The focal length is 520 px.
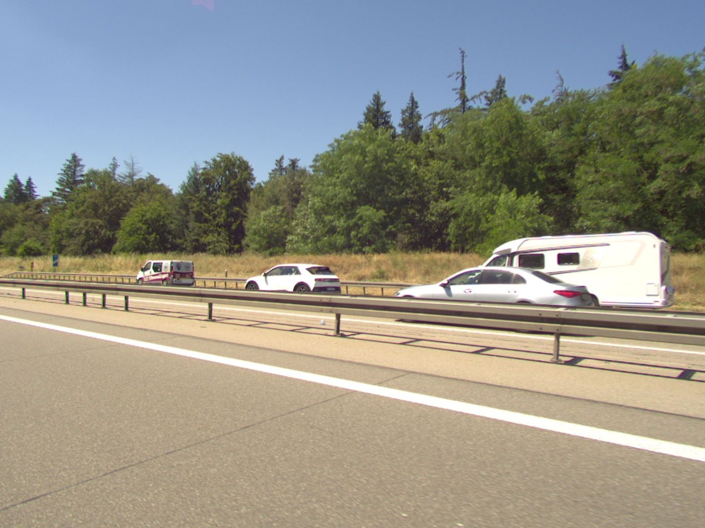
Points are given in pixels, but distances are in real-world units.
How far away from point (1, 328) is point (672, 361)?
42.4ft

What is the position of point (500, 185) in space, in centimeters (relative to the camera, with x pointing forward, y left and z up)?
(3913, -1092, 569)

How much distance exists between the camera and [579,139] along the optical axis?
39873mm

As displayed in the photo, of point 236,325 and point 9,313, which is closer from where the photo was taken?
point 236,325

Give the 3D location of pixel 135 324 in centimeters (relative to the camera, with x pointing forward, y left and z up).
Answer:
(1208, 518, -140)

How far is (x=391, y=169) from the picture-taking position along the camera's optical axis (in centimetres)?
4634

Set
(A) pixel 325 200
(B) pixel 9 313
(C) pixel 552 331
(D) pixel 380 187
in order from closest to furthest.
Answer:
1. (C) pixel 552 331
2. (B) pixel 9 313
3. (D) pixel 380 187
4. (A) pixel 325 200

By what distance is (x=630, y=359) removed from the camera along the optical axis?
786 cm

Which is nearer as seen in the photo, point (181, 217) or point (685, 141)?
point (685, 141)

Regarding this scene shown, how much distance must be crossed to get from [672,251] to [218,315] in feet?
45.2

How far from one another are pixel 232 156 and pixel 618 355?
7283cm

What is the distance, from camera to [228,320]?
12.9 m

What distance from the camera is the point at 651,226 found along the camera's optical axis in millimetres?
34056

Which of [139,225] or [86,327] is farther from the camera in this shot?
[139,225]

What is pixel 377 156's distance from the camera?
141 feet

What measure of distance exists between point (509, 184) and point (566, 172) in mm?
8523

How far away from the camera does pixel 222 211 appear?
73.5 meters

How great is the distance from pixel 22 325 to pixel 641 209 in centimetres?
3439

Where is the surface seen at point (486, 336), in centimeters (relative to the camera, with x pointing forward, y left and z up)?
(1057, -265, -140)

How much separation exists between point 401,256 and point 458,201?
8.76 m

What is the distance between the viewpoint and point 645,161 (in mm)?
32026

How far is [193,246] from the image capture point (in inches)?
2768

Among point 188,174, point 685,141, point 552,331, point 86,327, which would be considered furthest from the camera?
point 188,174
